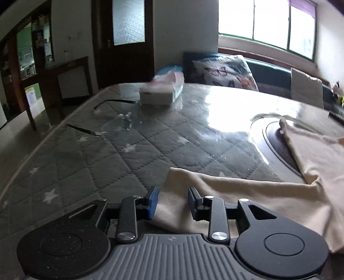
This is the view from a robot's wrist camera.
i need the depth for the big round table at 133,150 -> 0.25 metres
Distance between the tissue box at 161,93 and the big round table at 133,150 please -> 0.19 metres
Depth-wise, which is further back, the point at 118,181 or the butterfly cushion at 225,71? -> the butterfly cushion at 225,71
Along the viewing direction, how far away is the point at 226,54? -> 1.69 metres
